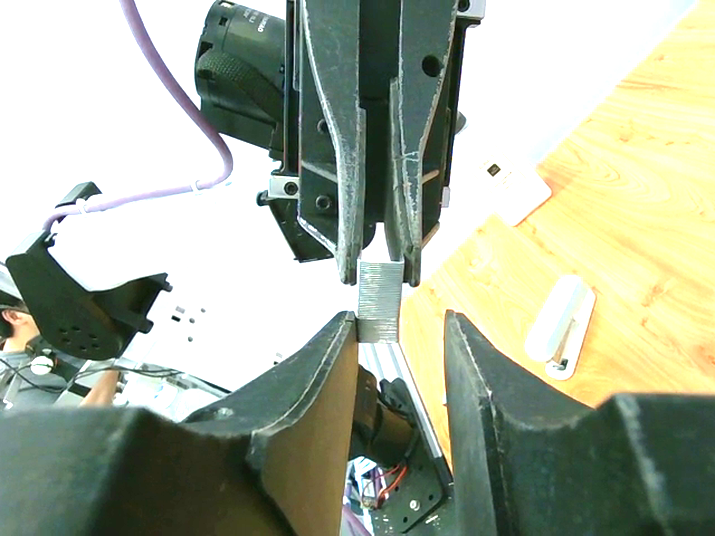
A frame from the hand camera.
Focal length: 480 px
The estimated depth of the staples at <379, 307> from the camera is 13 cm.
